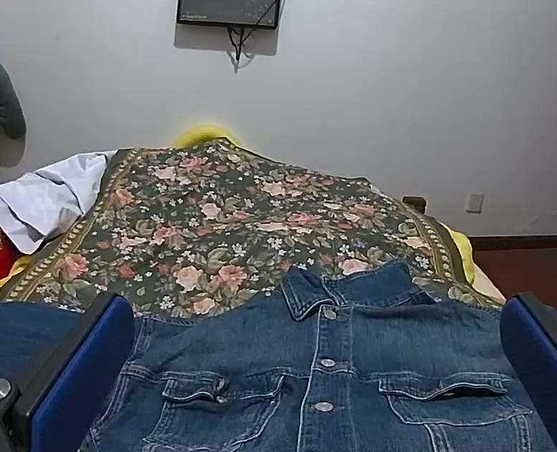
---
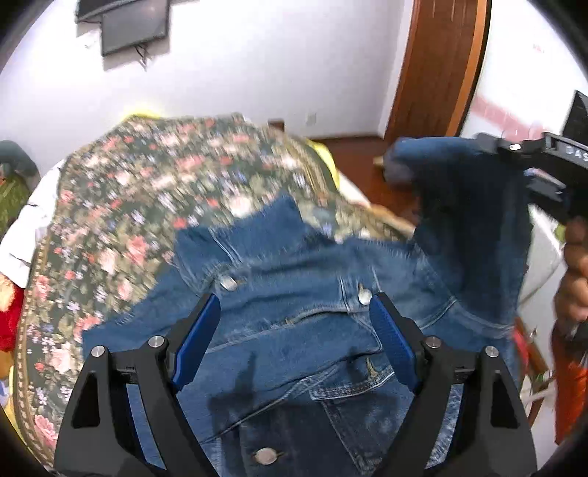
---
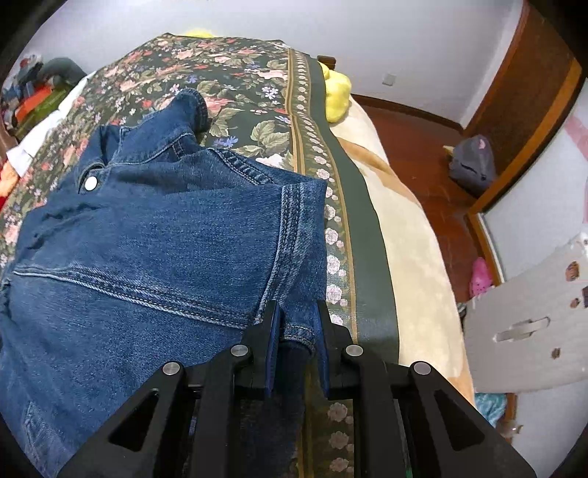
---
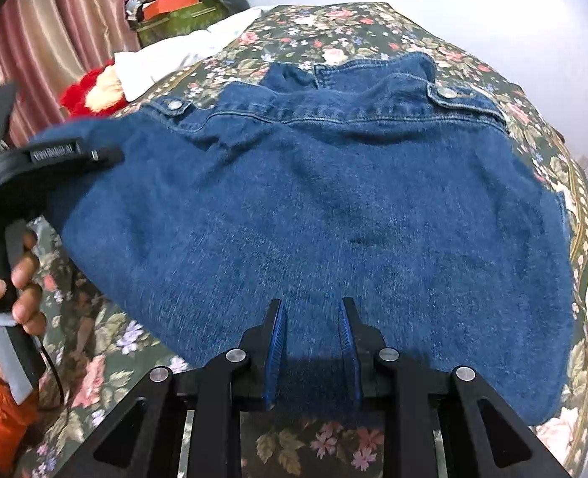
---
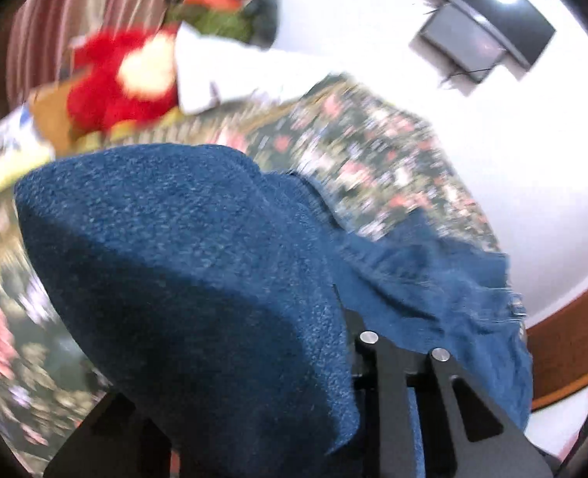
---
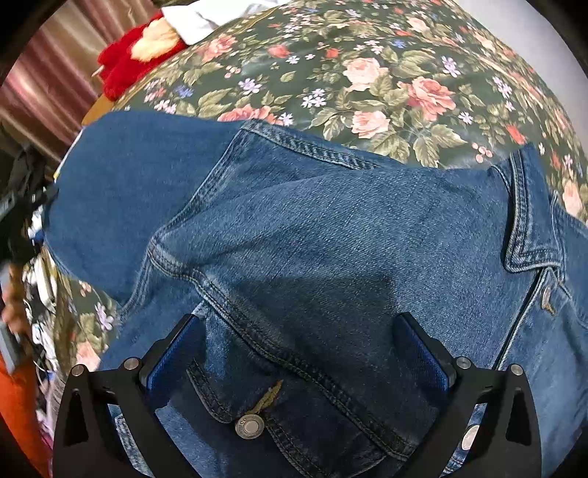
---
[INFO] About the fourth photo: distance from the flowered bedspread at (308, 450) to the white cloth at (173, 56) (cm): 67.2
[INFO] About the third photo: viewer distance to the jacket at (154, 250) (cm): 11.4
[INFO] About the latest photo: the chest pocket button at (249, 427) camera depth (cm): 8.5
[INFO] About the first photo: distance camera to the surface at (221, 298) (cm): 65.0
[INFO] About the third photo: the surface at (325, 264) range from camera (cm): 13.3
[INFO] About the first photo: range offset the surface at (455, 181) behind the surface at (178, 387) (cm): 152.8
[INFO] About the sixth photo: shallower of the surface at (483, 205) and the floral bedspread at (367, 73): surface at (483, 205)
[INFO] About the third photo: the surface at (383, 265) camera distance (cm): 14.6
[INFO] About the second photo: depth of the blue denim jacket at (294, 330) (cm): 22.8
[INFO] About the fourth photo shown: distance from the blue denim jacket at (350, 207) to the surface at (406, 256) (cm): 4.4
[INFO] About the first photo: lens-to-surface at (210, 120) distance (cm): 178.7
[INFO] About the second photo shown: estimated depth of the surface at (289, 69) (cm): 125.6
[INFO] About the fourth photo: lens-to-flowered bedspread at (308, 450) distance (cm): 10.3
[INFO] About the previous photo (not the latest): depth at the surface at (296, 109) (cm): 37.3
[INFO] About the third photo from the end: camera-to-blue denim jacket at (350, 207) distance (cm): 15.1
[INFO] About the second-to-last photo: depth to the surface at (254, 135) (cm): 29.1
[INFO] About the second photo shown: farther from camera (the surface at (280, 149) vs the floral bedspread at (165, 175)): surface at (280, 149)
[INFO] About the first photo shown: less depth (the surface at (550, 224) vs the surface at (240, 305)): surface at (240, 305)
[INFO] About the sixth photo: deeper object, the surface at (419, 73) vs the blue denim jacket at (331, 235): surface at (419, 73)
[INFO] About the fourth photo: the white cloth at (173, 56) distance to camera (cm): 42.4
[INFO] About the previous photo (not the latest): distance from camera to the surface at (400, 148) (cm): 45.5
